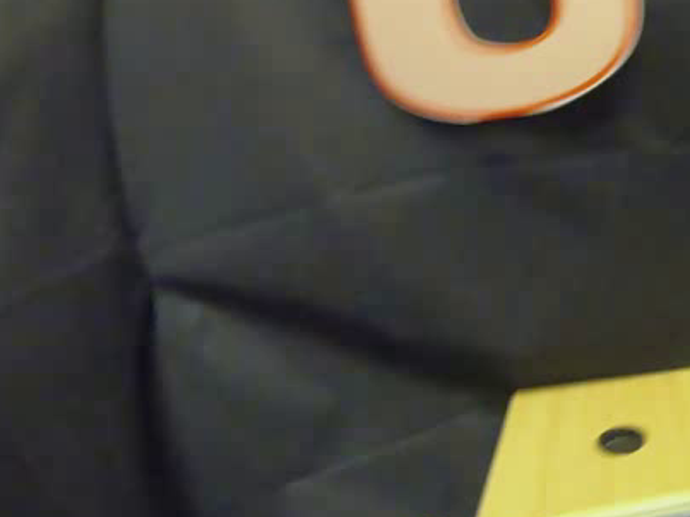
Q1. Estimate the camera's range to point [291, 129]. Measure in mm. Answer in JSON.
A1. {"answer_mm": 610}

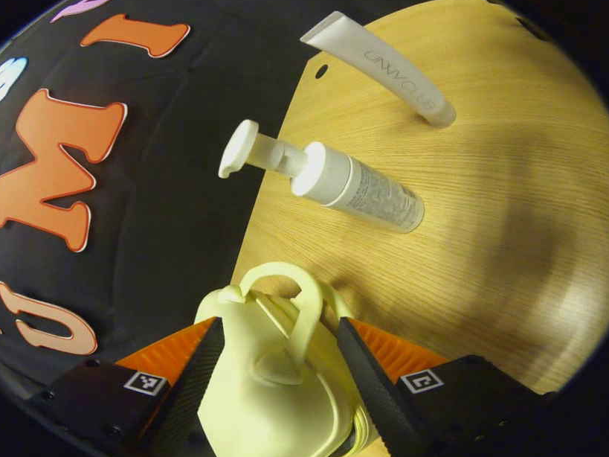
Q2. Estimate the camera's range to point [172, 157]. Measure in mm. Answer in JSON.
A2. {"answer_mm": 450}

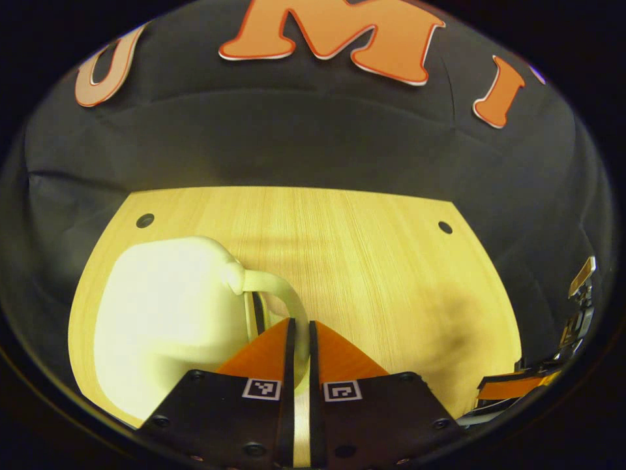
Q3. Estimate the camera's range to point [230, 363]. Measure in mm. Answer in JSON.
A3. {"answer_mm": 80}

